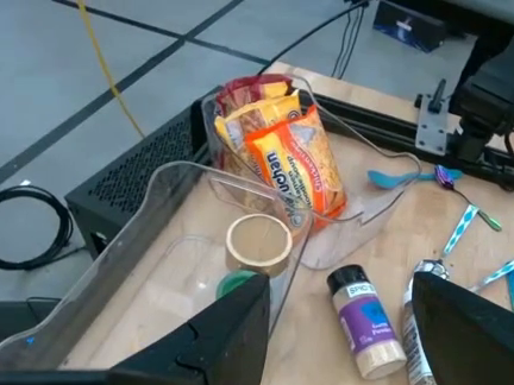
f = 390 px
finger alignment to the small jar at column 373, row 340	Right: 2.2 in, down: 7.1 in
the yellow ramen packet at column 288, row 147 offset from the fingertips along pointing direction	14.2 in
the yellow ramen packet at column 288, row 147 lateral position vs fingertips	Left: 1.1 in
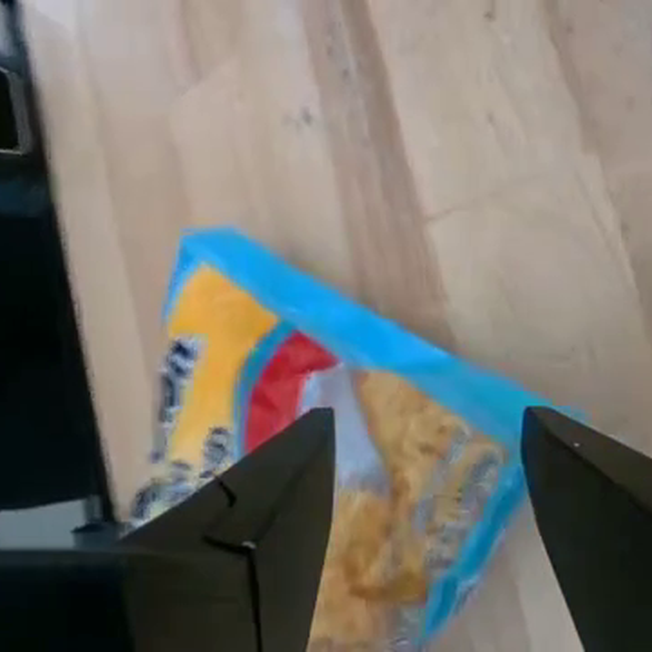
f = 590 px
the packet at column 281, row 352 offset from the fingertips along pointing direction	1.7 in
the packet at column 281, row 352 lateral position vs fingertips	Left: 1.3 in
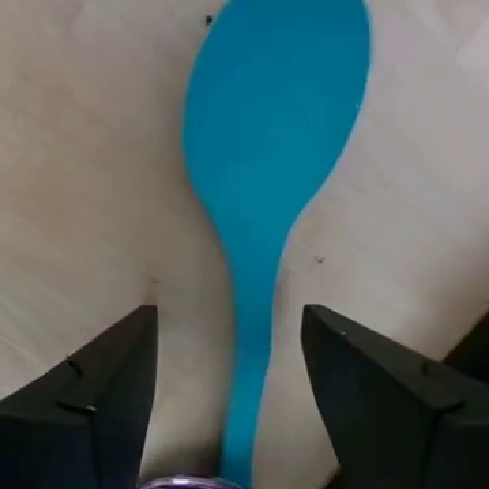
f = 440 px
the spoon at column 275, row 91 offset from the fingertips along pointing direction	0.3 in
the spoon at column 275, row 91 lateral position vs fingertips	Right: 0.4 in
